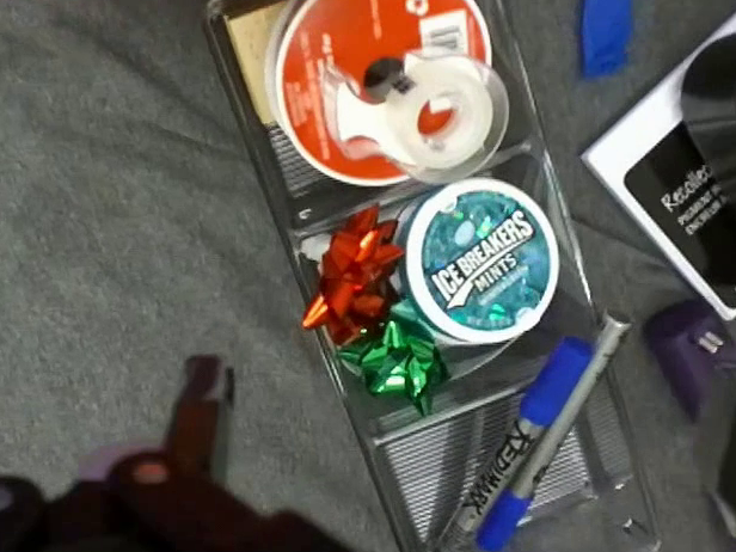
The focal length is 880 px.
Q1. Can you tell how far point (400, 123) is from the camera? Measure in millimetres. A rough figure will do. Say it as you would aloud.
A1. three hundred ninety-eight millimetres

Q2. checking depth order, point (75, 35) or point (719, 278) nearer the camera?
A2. point (75, 35)

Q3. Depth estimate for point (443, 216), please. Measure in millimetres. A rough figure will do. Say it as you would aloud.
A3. four hundred sixteen millimetres

